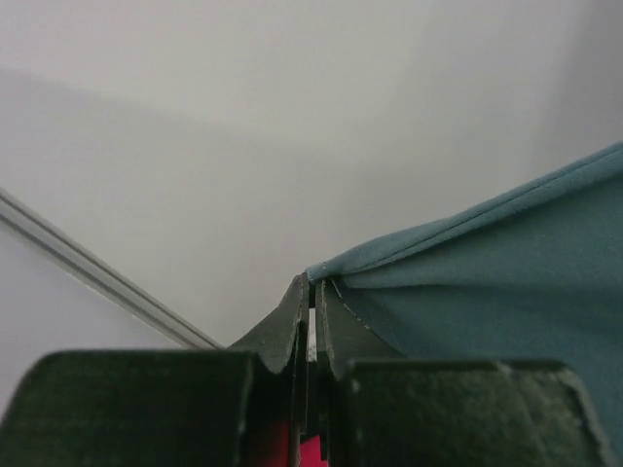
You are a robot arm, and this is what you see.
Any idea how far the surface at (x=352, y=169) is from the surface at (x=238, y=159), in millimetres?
About 181 millimetres.

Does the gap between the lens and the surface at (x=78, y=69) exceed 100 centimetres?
No.

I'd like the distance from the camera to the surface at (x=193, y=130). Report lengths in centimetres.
About 51.7 centimetres.

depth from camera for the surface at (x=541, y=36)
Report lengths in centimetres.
About 56.9 centimetres.

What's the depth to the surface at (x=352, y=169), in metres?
About 0.613 metres.

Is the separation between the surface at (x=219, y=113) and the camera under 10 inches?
No.

